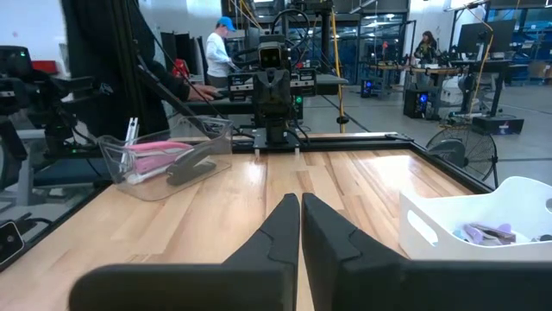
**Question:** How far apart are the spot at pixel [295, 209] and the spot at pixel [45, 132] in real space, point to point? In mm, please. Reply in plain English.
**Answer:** Somewhere around 893 mm.

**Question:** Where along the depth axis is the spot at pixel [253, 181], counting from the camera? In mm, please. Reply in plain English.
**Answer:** Estimated at 593 mm.

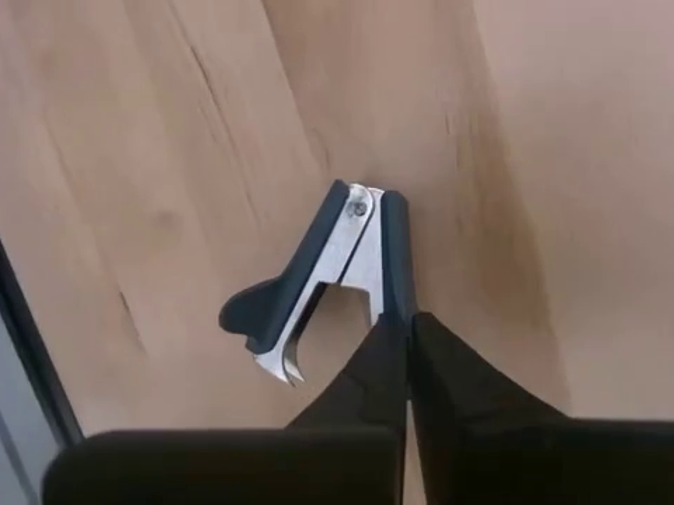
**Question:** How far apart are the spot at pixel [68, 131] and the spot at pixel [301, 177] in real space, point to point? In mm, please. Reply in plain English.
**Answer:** Somewhere around 94 mm.

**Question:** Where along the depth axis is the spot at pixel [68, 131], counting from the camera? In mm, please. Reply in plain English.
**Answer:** Estimated at 167 mm.

